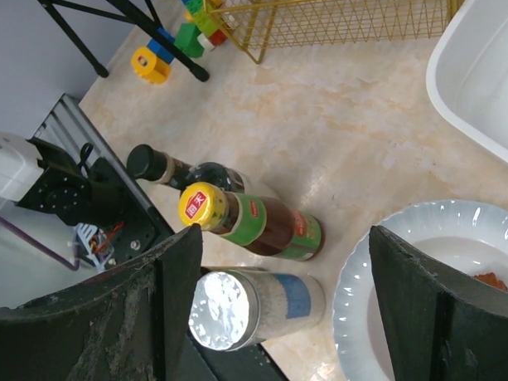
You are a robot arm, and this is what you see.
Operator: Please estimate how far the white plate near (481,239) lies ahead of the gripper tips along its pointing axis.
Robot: 8.0 centimetres
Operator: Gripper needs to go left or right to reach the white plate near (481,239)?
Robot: Right
